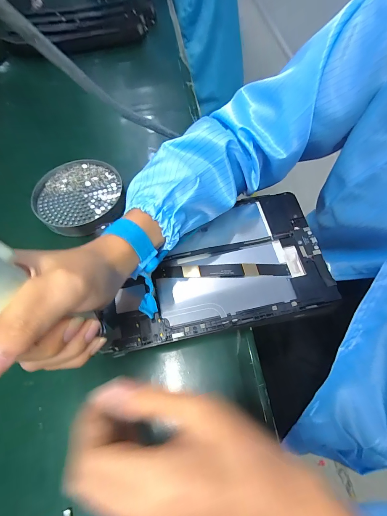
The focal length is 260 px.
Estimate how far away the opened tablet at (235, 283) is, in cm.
28.5
